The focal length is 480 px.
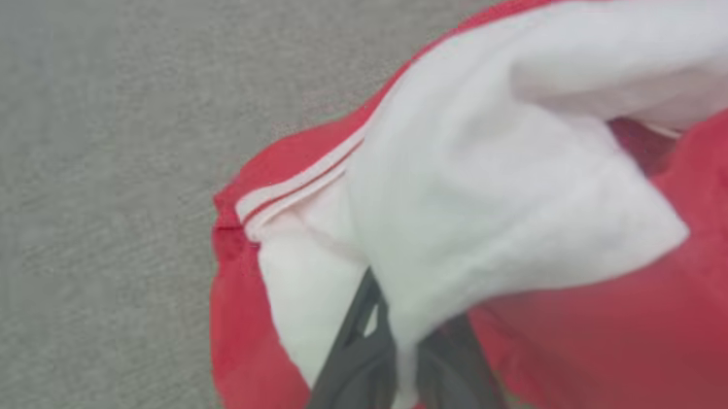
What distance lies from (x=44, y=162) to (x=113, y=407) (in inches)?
3.87

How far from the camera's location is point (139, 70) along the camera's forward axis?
0.692 feet

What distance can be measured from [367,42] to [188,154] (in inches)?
3.45

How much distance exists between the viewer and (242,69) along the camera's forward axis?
0.21 metres

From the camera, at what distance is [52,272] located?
6.70 inches

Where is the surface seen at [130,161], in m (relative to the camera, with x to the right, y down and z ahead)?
(-0.087, -0.015, 0.189)

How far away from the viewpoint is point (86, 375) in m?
0.15

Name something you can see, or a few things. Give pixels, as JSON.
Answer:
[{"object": "garment", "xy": [564, 196]}]

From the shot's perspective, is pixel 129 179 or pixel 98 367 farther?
pixel 129 179

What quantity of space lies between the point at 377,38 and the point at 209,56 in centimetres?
7.1

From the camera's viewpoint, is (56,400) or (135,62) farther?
(135,62)

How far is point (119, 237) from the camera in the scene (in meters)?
0.17

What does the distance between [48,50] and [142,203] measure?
9.7 centimetres

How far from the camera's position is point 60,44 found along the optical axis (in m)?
0.22

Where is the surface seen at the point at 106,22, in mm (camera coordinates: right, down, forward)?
(-114, -80, 228)

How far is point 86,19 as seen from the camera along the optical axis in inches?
9.05

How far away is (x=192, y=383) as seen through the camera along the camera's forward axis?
15.1cm

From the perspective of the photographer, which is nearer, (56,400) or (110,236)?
(56,400)
